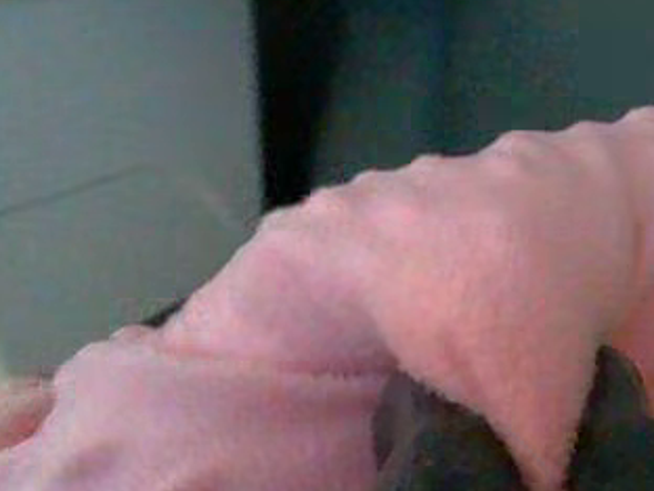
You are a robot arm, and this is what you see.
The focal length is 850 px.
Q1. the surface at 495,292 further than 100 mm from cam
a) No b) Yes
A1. a

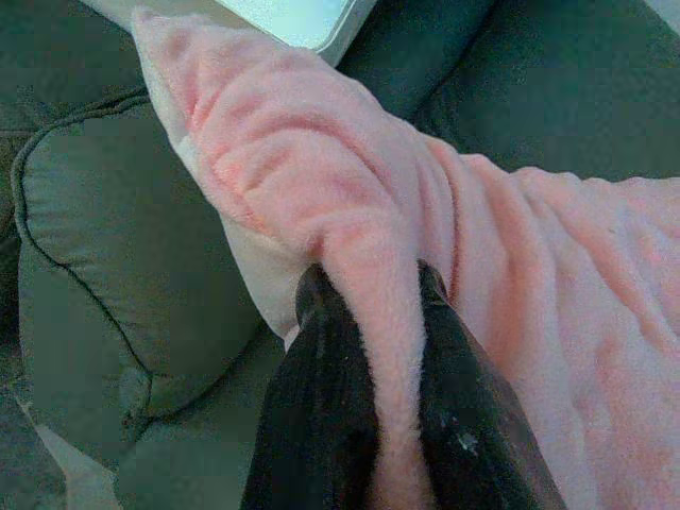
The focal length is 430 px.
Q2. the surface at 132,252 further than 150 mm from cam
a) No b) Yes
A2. b

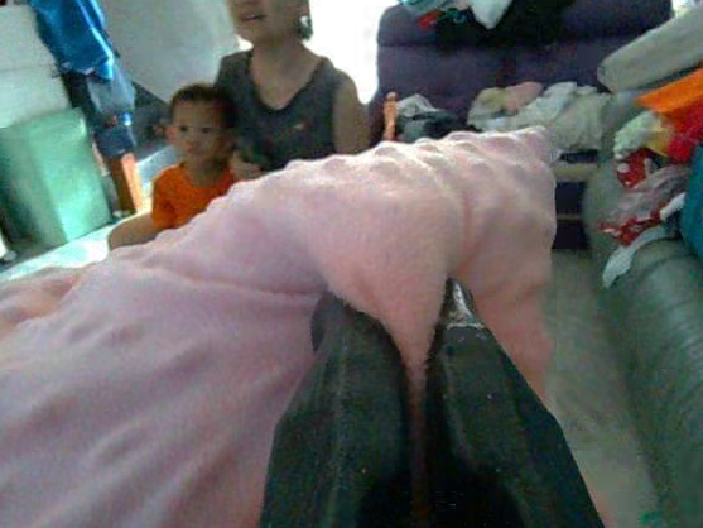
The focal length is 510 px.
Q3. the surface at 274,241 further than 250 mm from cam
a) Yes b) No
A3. b

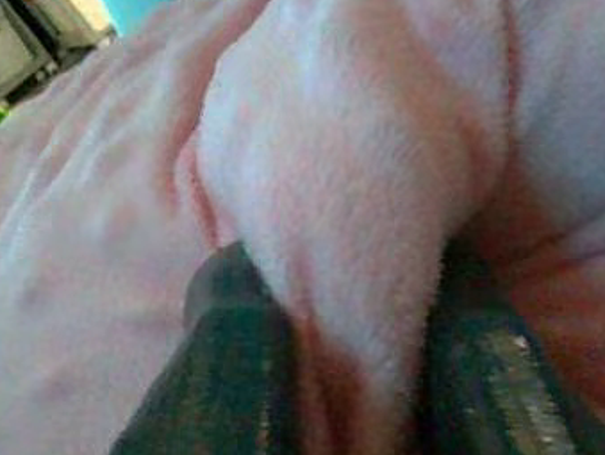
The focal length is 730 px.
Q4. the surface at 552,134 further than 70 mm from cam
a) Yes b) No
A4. a

